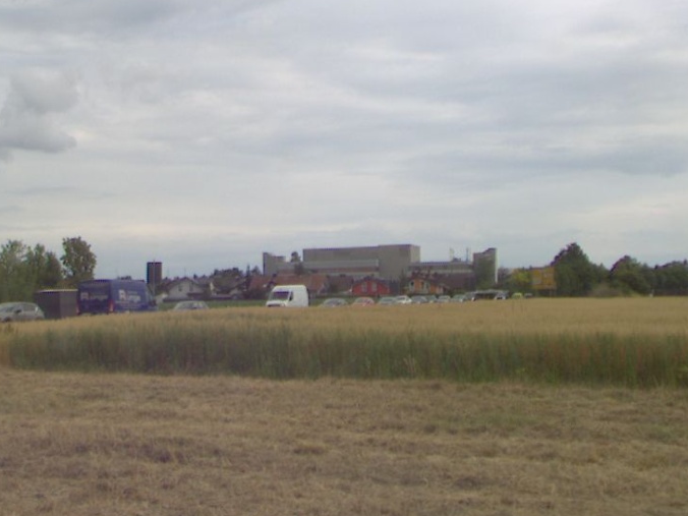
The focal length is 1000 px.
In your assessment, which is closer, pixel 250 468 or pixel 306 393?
pixel 250 468

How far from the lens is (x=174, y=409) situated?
1412cm

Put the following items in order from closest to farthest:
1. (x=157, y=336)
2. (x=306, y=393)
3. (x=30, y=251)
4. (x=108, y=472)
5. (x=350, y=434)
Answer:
(x=108, y=472) < (x=350, y=434) < (x=306, y=393) < (x=157, y=336) < (x=30, y=251)

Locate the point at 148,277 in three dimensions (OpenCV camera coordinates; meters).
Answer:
(-14.37, 1.34, 71.76)

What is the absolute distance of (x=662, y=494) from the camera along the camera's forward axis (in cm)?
883

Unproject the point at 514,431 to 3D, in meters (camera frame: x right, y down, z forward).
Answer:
(2.05, 2.06, 12.70)

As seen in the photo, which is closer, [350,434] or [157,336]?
[350,434]

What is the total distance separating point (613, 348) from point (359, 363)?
4658 mm

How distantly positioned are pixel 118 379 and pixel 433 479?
35.4ft

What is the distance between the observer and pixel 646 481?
907 cm

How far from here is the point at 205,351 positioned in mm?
20869

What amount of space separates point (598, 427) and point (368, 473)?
170 inches

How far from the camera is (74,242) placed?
76.9 m

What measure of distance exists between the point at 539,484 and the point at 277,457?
265 cm

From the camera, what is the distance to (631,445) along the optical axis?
1143cm

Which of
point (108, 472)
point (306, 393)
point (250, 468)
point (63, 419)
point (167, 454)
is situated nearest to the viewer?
point (108, 472)

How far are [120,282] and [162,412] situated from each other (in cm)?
3420

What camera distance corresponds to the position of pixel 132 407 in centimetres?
1453

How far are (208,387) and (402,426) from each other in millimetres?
5062

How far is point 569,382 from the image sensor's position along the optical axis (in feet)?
61.3

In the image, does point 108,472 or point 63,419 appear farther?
point 63,419

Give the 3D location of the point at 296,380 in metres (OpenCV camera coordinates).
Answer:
(-0.95, 2.27, 19.37)

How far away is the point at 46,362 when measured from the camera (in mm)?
22114
